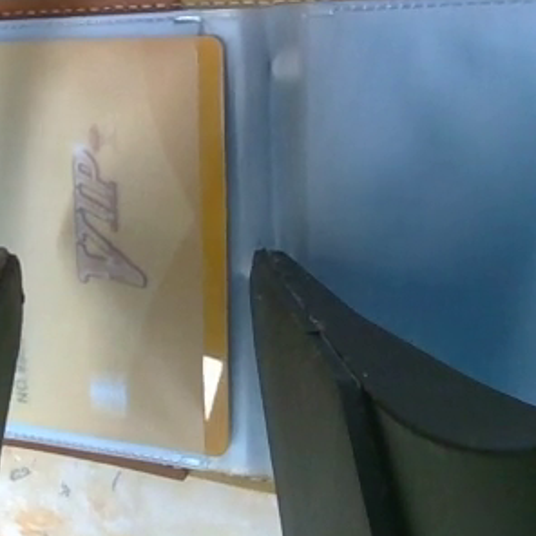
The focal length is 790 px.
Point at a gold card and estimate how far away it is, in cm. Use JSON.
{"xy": [98, 163], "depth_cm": 15.8}
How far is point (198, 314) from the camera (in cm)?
15.5
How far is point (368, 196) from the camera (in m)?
0.137
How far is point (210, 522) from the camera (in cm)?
17.2
